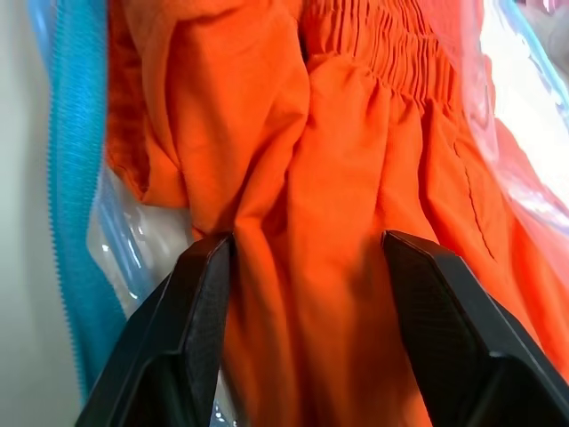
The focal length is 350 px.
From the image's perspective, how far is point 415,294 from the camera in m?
0.08

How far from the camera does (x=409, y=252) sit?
84mm

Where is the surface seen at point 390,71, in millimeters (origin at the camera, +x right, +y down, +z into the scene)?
(43, -55, 136)

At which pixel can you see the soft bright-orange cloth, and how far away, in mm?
(346, 179), 104 mm

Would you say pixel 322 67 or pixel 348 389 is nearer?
pixel 348 389

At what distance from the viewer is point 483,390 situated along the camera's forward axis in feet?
0.20

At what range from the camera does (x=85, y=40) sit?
90 millimetres

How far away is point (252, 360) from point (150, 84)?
7.2 cm

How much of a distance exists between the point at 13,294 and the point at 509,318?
0.11m

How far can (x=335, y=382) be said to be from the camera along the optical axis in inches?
3.25

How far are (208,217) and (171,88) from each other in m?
0.03

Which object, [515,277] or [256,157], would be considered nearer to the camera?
[256,157]

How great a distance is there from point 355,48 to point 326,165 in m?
0.05

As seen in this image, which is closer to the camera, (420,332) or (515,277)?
(420,332)

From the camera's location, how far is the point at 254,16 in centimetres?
9.2

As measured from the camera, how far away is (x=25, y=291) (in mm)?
84

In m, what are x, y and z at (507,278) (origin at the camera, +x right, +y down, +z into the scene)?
(0.085, 0.025, 0.131)

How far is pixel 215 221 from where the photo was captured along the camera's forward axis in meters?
0.09
